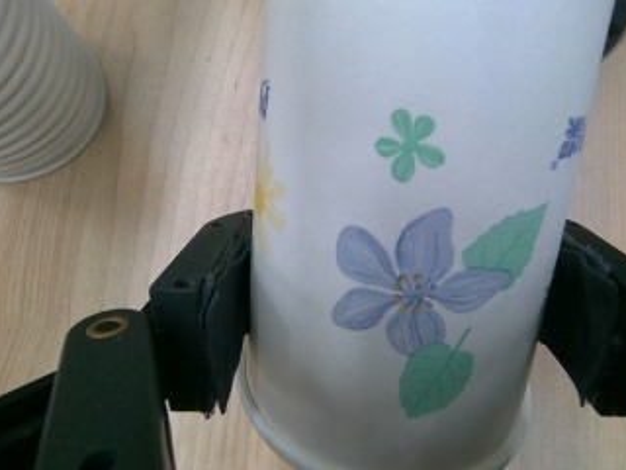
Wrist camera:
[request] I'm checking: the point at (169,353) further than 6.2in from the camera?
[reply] no
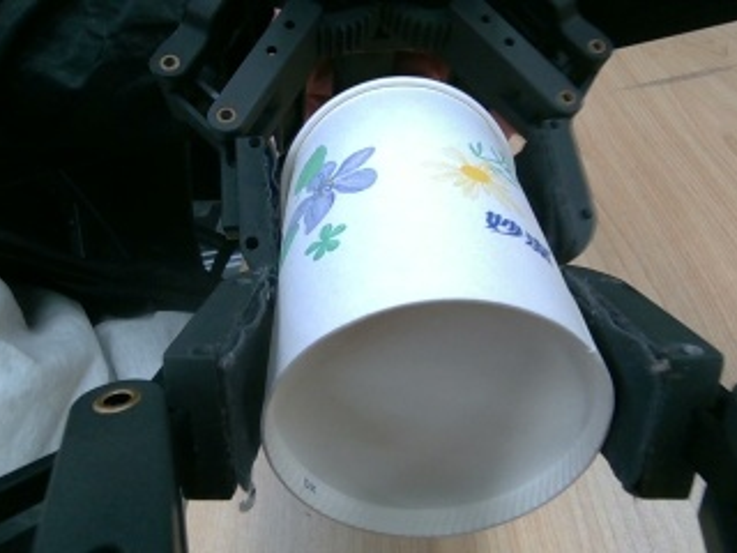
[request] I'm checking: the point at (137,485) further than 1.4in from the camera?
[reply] yes
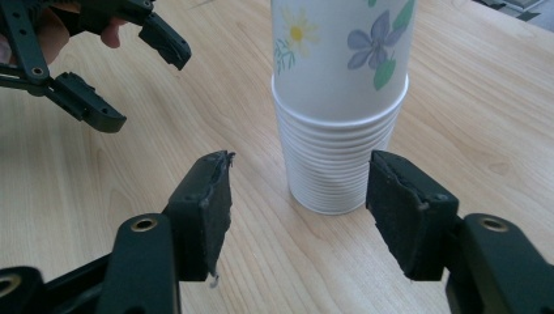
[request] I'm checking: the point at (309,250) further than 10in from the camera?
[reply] no
